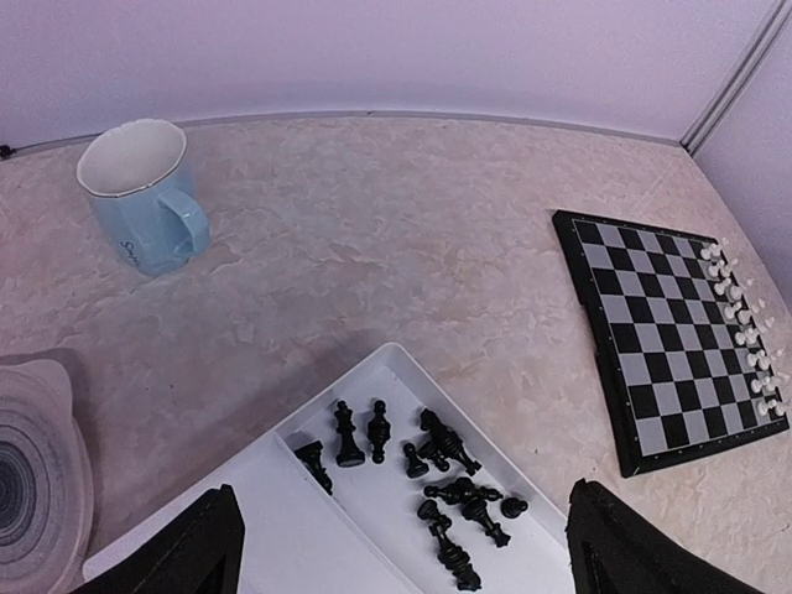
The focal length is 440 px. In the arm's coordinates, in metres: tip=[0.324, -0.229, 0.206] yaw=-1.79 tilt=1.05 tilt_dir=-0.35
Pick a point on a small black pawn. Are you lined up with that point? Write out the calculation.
Small black pawn: pixel (350, 457)
Spot straight below the gripper: (338, 538)
Offset right in the picture ~ 0.006 m
Offset up in the picture ~ 0.055 m
Picture right, in the arm's axes = (cos(yaw), sin(yaw)) = (cos(-1.79), sin(-1.79)) = (-0.217, -0.976)
Picture up, in the arm's axes = (-sin(yaw), cos(yaw)) = (0.976, -0.217)
Move = offset right * picture right + offset up * picture up = 0.006 * (-0.217, -0.976) + 0.055 * (0.976, -0.217) = (0.052, -0.018) m
Target = tip + move = (0.324, -0.229) + (0.052, -0.018) = (0.376, -0.247) m
Distance to move = sqrt(0.052**2 + (-0.018)**2) = 0.055 m
Lined up (within 0.02 m)? 0.055 >= 0.02, so no
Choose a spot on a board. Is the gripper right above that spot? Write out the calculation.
Board: pixel (677, 376)
Spot straight below the gripper: (338, 538)
Offset right in the picture ~ 0.314 m
Offset up in the picture ~ 0.119 m
Picture right, in the arm's axes = (cos(yaw), sin(yaw)) = (cos(-1.79), sin(-1.79)) = (-0.217, -0.976)
Picture up, in the arm's axes = (-sin(yaw), cos(yaw)) = (0.976, -0.217)
Move = offset right * picture right + offset up * picture up = 0.314 * (-0.217, -0.976) + 0.119 * (0.976, -0.217) = (0.048, -0.332) m
Target = tip + move = (0.324, -0.229) + (0.048, -0.332) = (0.372, -0.561) m
Distance to move = sqrt(0.048**2 + (-0.332)**2) = 0.335 m
Lined up (within 0.02 m)? 0.335 >= 0.02, so no
